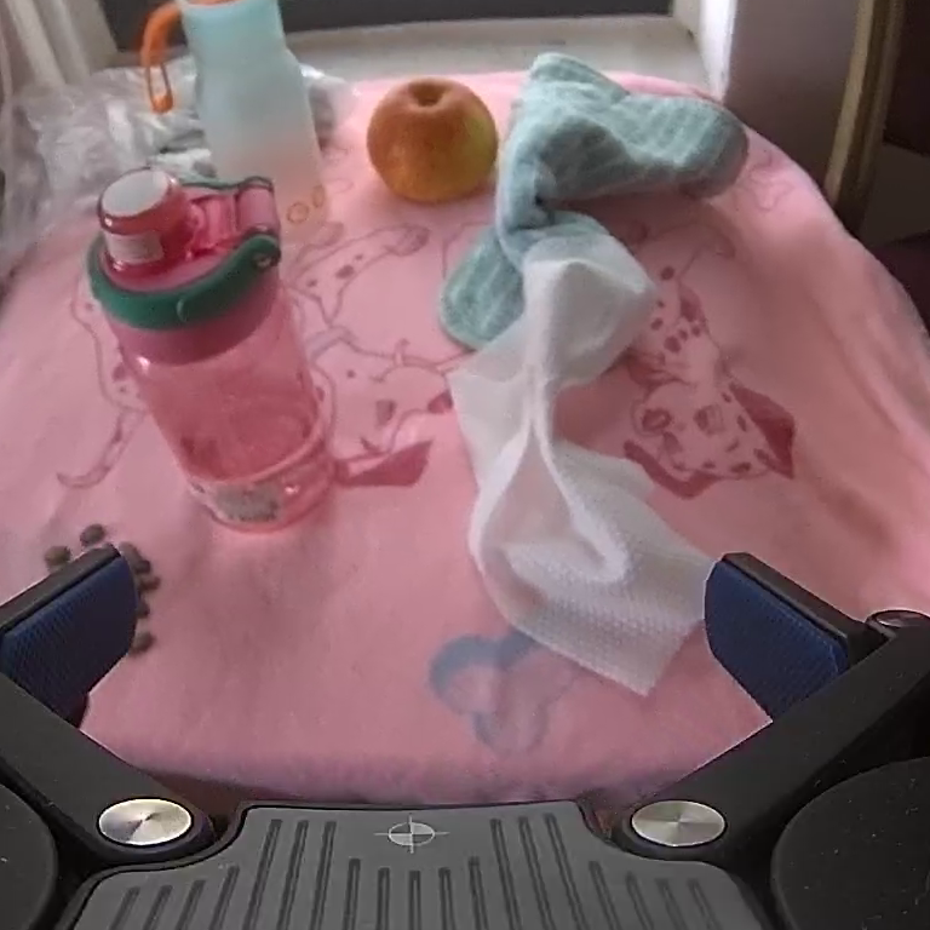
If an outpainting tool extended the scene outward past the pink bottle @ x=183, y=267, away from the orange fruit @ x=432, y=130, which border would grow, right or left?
Left.
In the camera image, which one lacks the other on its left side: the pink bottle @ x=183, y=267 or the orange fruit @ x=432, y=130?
The pink bottle.
